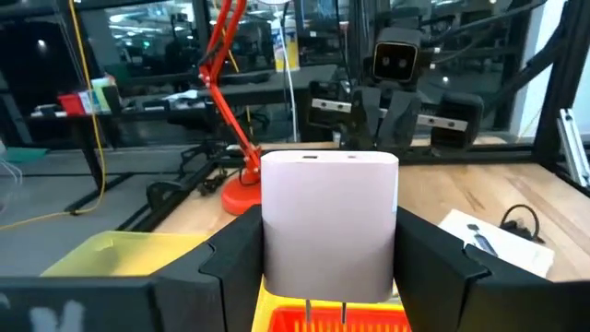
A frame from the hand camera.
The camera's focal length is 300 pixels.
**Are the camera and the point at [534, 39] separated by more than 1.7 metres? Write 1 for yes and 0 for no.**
1

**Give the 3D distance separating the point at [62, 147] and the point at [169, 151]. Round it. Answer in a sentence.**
It comes to 1.5 metres.

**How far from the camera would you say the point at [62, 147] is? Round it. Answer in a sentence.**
The depth is 3.8 metres.

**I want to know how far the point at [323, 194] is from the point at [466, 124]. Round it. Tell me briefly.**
Roughly 0.3 metres in a straight line.

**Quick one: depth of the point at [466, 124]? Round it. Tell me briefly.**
Approximately 0.3 metres.

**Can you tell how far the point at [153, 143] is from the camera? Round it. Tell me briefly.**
Looks like 3.7 metres.

